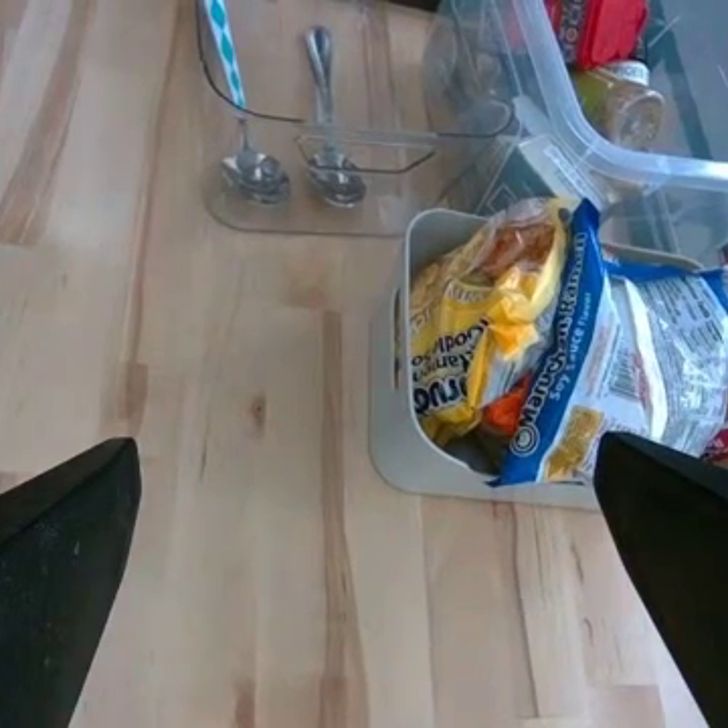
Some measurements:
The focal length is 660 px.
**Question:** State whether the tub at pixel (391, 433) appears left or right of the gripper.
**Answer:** Right.

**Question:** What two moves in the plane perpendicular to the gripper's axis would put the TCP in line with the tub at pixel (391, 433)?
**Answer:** Right: 1.0in; down: 3.9in.

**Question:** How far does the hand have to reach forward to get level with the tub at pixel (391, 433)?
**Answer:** Approximately 8.2in.

